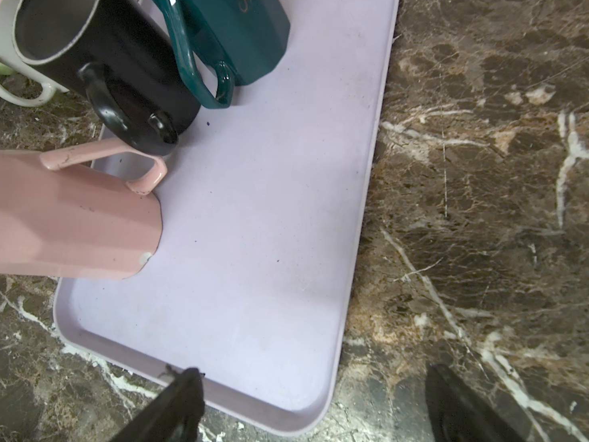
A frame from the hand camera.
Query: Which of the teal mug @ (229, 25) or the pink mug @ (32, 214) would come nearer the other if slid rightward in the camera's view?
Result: The pink mug.
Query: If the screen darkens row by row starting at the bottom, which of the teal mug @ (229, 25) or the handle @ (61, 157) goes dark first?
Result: The handle.
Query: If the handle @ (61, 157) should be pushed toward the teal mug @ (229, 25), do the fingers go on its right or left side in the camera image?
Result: Left.
